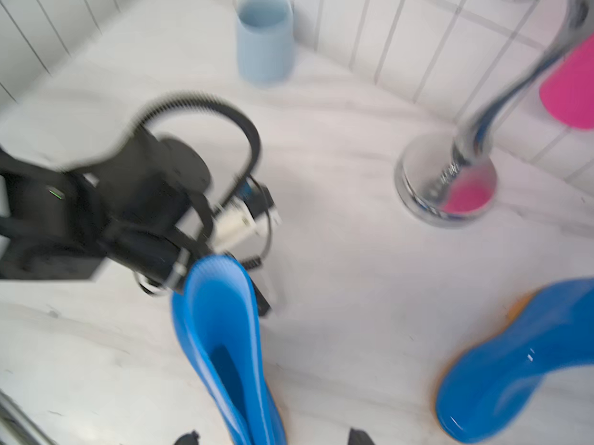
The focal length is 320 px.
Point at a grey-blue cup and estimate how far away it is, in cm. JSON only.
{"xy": [265, 12], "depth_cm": 54.7}
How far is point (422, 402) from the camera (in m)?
0.404
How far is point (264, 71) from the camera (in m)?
0.561
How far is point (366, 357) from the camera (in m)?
0.422
